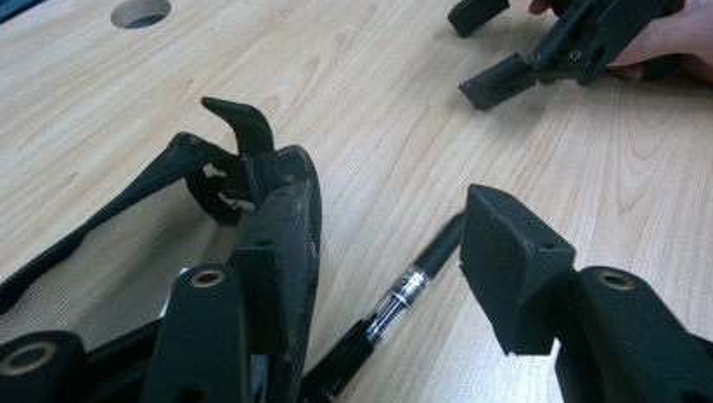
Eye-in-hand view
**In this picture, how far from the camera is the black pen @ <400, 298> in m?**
0.171 m

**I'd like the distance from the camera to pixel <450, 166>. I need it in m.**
0.226 m

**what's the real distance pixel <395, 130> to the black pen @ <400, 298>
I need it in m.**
0.114 m

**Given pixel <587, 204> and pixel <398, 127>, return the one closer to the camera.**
pixel <587, 204>

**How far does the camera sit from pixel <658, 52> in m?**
0.214 m

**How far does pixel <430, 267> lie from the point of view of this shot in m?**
0.180 m

